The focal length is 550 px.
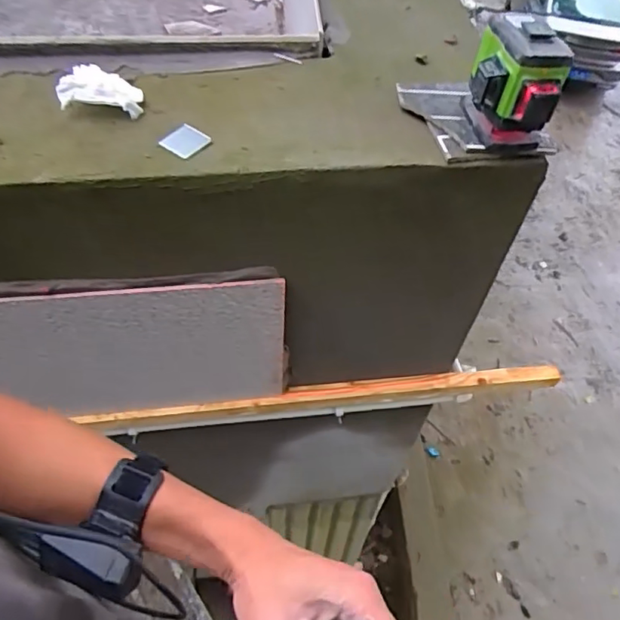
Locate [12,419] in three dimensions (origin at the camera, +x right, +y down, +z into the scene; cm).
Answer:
(-22.1, 8.2, 40.8)

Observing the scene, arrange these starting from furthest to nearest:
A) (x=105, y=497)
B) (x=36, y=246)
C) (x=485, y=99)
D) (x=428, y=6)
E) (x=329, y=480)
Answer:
1. (x=329, y=480)
2. (x=428, y=6)
3. (x=36, y=246)
4. (x=485, y=99)
5. (x=105, y=497)

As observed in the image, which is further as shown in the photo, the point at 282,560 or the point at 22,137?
the point at 22,137

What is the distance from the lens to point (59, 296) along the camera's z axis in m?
0.70

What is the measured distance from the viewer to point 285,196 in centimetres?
64.5

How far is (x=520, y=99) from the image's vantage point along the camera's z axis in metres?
0.57

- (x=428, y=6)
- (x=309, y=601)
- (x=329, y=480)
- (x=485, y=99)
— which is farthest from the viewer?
(x=329, y=480)

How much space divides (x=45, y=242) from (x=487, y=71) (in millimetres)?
540

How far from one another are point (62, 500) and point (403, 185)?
47.5cm

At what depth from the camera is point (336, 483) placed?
53.89 inches

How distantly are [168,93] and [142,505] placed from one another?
1.701 ft

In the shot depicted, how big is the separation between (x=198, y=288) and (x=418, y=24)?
56.7 cm

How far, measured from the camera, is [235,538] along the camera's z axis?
1.254 ft

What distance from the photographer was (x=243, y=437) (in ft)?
3.36

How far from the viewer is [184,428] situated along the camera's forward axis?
0.99 m

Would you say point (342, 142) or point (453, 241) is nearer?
point (342, 142)

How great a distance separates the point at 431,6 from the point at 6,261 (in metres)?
0.80

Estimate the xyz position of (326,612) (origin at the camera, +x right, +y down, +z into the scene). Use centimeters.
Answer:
(1.1, 19.1, 34.6)

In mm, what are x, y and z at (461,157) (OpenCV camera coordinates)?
(176, -177, 635)

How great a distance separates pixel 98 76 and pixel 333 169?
32.1 cm

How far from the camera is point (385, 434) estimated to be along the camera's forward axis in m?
1.16

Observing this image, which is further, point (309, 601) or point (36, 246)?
point (36, 246)

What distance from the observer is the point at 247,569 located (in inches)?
14.34
